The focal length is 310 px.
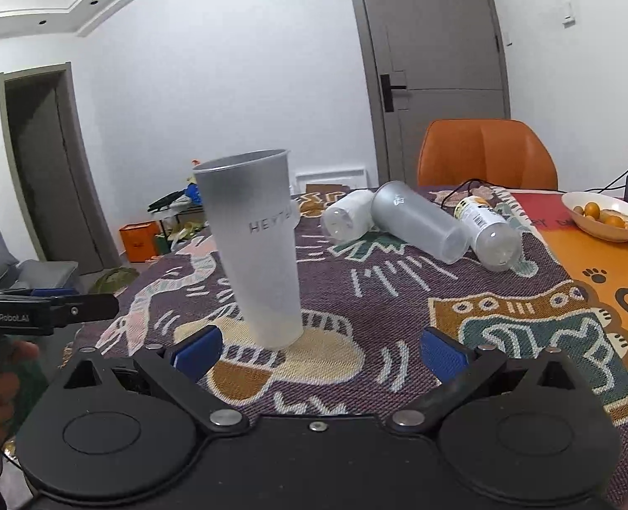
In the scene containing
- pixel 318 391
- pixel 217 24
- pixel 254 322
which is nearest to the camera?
pixel 318 391

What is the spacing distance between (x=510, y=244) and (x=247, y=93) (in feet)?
6.353

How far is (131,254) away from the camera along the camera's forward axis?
2.477 m

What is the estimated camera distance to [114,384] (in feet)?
0.207

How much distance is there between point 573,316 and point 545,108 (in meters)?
1.365

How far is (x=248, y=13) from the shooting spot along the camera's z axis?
153.6 cm

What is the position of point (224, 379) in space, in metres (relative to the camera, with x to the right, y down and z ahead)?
(-0.085, 0.118, 0.271)

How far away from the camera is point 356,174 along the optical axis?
6.223 ft

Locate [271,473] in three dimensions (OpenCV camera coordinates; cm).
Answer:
(-0.7, 3.6, 4.2)

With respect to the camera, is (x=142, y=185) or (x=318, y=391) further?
(x=142, y=185)

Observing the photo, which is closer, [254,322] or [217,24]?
[254,322]

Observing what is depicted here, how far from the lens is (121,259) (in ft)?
8.371

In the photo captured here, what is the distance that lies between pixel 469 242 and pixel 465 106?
1.625 m

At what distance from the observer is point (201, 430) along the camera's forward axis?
0.175 feet

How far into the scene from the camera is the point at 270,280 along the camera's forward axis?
10.34 inches

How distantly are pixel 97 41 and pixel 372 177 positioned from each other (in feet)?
8.626

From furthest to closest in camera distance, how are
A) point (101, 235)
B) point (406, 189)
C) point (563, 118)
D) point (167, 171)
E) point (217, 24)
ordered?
point (101, 235) → point (167, 171) → point (217, 24) → point (563, 118) → point (406, 189)

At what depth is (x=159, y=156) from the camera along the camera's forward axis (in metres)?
2.118

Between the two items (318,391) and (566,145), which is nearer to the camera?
(318,391)

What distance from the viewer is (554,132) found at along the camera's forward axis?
3.289ft

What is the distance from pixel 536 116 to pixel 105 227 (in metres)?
3.299

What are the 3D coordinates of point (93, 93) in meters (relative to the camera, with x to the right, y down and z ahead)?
(-1.913, -1.405, 1.917)

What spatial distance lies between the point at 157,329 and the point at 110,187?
2651 millimetres
